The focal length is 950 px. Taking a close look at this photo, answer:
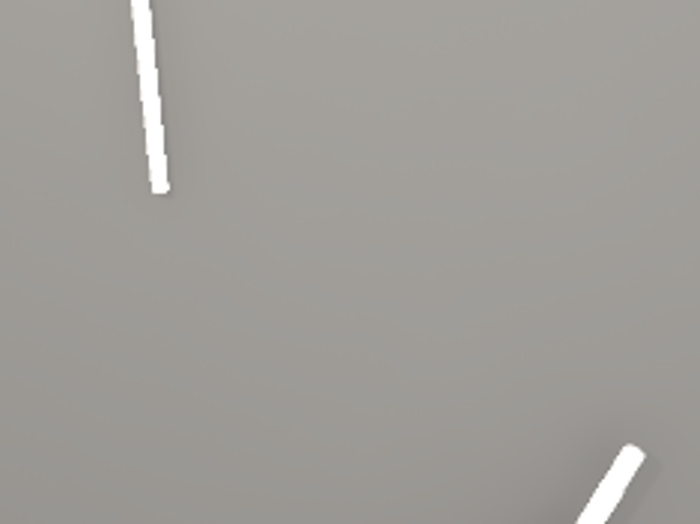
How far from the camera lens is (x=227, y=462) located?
22.1 cm

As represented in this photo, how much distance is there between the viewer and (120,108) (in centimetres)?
19.6

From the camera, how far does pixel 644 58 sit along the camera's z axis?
0.179 m

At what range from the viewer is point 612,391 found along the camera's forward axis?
0.667 ft

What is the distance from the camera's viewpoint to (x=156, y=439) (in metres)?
0.221

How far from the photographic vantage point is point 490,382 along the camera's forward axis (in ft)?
0.677

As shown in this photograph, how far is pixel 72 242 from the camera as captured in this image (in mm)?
207

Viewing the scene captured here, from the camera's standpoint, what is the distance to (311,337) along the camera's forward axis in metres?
0.208

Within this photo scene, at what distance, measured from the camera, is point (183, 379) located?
21.5cm
